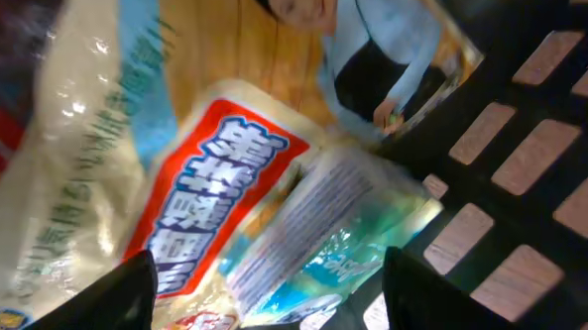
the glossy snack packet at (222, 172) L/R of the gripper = left
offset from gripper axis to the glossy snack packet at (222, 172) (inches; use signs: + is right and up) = -0.6, 0.9
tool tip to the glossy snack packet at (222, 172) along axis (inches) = 0.7
